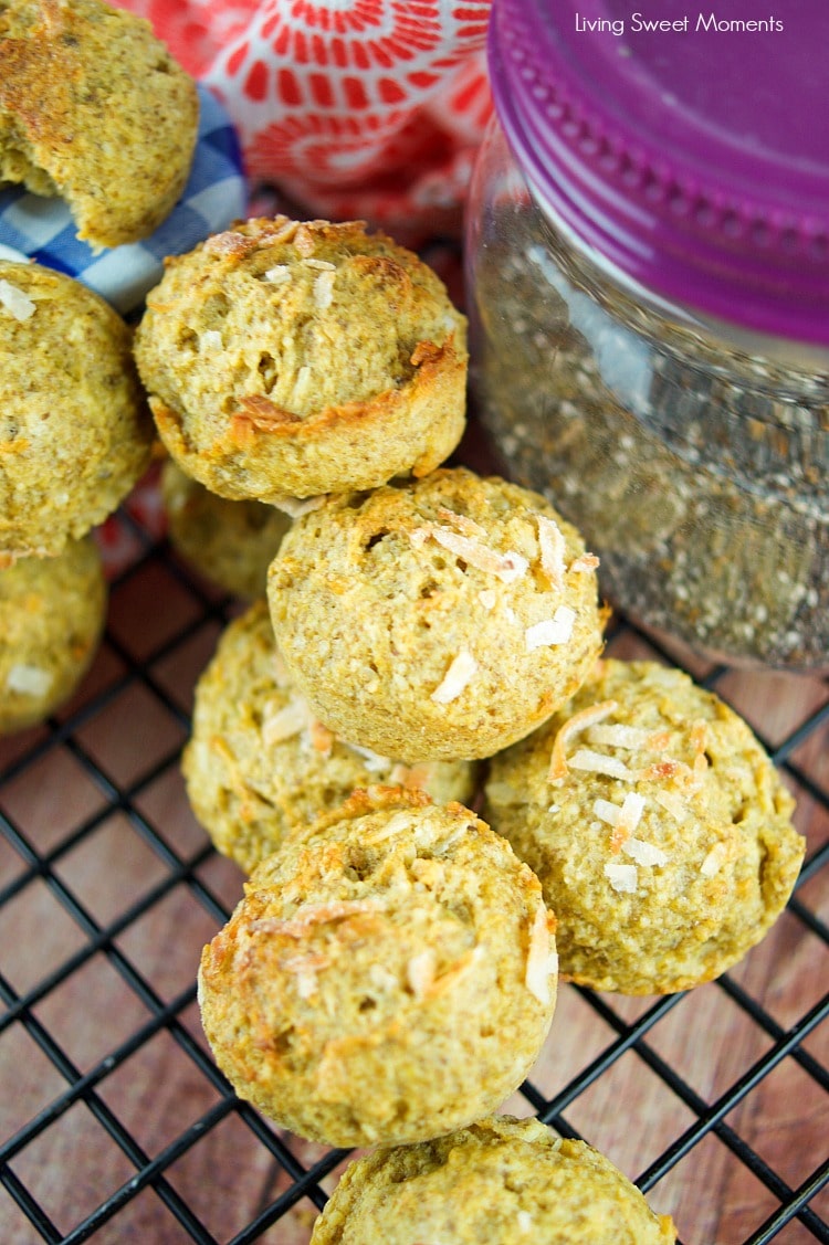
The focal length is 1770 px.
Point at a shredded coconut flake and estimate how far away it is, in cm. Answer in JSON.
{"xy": [312, 917], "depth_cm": 23.2}
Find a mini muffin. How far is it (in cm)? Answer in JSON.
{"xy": [382, 973], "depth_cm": 22.8}
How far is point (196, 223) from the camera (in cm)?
28.3
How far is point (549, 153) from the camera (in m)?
0.226
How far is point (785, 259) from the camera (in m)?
0.213
